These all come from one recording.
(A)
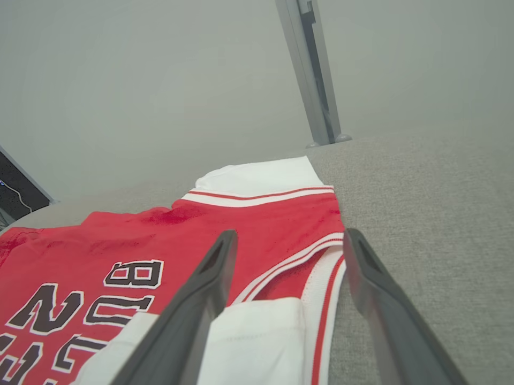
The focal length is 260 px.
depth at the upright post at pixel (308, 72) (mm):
566
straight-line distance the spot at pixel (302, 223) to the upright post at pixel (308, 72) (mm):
470
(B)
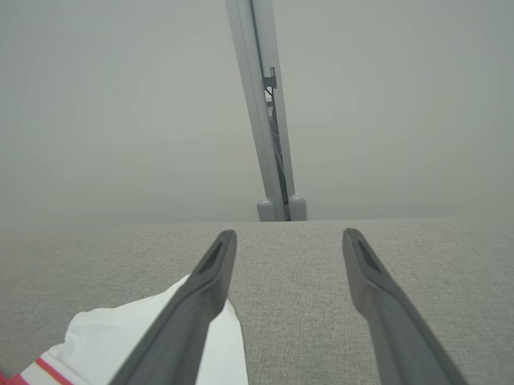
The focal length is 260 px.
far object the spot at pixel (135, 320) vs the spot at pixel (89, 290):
spot at pixel (89, 290)
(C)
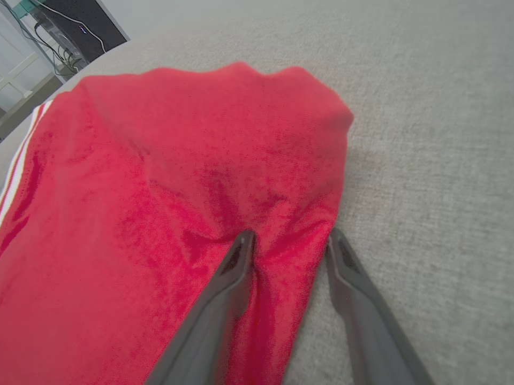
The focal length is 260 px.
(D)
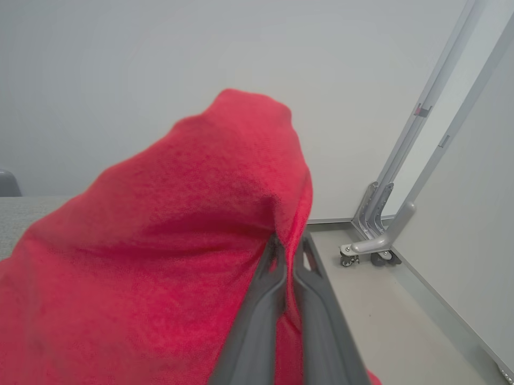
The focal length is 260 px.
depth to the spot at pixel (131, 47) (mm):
511
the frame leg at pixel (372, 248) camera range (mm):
735
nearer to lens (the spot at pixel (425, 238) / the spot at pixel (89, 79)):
spot at pixel (89, 79)
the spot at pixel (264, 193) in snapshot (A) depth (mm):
244
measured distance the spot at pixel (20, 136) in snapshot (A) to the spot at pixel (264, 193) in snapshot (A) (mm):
1032
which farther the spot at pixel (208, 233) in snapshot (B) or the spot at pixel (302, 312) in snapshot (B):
spot at pixel (208, 233) in snapshot (B)
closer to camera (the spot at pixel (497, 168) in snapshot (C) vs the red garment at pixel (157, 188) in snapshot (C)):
spot at pixel (497, 168) in snapshot (C)
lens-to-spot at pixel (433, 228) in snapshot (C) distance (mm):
76
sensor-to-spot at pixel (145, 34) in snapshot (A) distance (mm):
619
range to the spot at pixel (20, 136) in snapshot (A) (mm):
915
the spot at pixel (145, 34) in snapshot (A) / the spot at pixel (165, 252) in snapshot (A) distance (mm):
576
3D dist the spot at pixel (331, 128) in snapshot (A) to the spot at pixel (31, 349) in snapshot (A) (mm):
609
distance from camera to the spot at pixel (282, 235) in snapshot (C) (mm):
94
